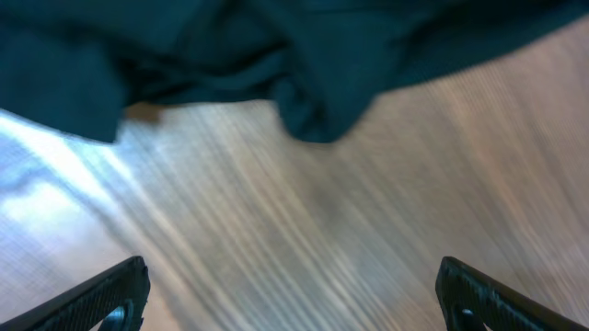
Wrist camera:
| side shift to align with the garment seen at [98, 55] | left: 11.3 centimeters |
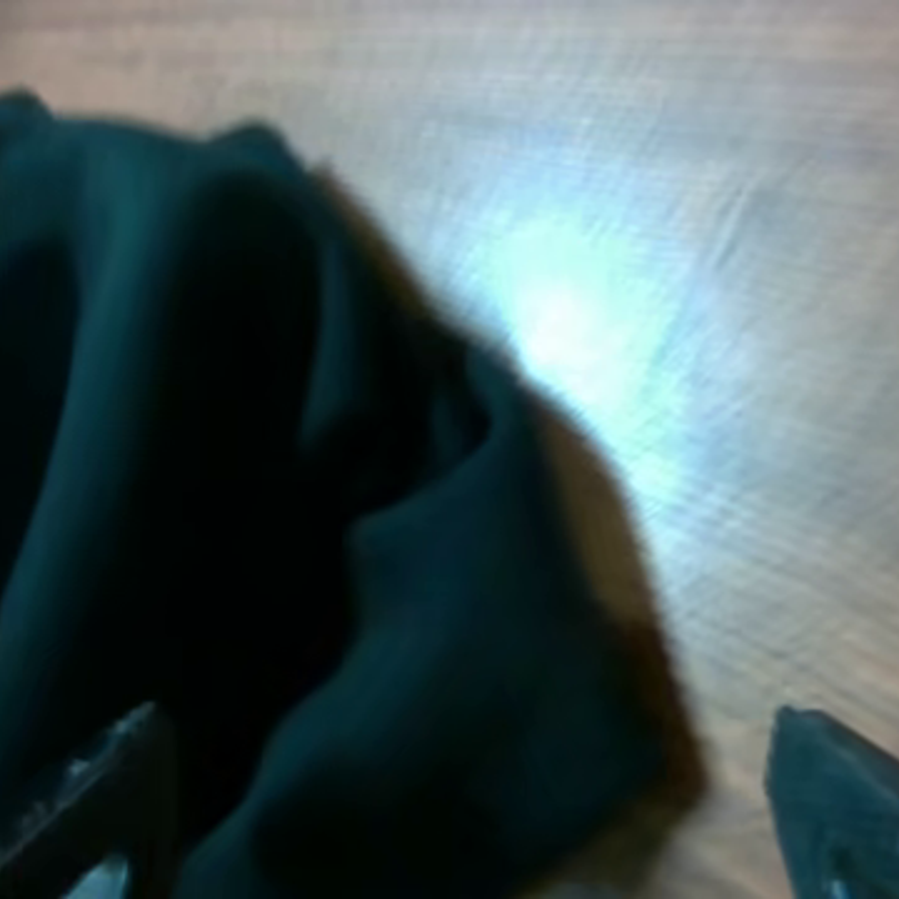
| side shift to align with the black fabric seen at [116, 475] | left: 5.9 centimeters |
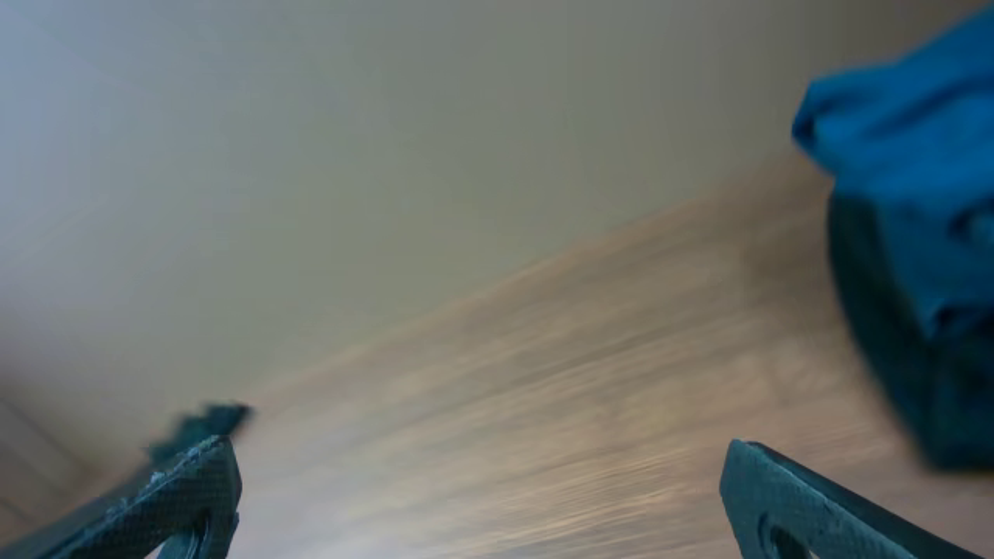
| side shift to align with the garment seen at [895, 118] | right: 21.4 centimeters |
